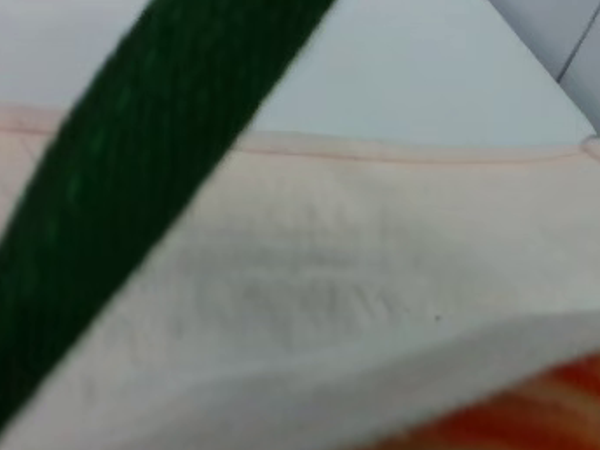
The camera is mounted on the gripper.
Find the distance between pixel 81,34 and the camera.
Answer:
It's 434 mm away.
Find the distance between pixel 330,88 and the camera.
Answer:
It's 464 mm away.
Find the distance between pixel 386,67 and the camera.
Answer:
It's 491 mm away.
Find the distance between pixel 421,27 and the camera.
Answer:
It's 529 mm away.
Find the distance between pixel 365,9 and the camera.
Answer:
It's 525 mm away.
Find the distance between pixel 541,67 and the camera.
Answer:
It's 540 mm away.
